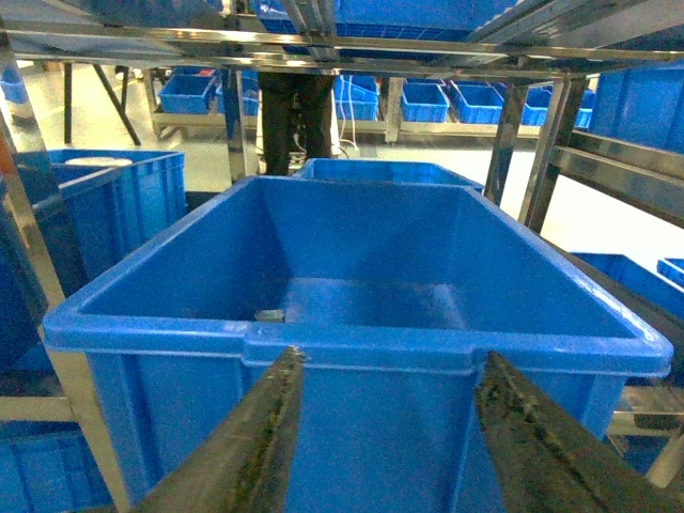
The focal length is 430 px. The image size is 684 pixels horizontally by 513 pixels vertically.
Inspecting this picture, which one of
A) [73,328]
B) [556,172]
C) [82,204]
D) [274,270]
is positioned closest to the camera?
[73,328]

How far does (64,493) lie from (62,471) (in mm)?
48

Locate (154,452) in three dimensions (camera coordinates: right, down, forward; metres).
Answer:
(-0.122, 0.117, 0.271)

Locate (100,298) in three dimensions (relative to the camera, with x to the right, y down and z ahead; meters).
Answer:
(-0.151, 0.019, 0.263)

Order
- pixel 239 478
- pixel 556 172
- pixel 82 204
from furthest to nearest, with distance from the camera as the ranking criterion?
pixel 556 172 → pixel 82 204 → pixel 239 478

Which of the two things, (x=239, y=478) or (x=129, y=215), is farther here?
(x=129, y=215)

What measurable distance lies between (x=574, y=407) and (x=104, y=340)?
0.868ft

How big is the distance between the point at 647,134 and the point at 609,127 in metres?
0.117

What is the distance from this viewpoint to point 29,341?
49.4 cm

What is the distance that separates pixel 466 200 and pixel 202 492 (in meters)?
0.628

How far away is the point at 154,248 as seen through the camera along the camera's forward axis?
1.123 feet

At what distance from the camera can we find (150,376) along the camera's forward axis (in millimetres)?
246

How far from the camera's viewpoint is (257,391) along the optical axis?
8.3 cm

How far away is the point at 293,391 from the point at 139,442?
221 millimetres

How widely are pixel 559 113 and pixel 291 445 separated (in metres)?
1.042

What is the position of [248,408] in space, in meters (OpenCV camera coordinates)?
(-0.018, 0.025, 0.077)

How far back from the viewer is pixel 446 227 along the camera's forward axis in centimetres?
68.7

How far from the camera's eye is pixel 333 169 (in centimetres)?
106.1

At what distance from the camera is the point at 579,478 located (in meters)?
0.063

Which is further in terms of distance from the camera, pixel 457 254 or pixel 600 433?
pixel 457 254

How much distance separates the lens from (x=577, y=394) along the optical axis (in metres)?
0.244

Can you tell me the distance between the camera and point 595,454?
0.065 metres

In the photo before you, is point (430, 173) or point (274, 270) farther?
point (430, 173)
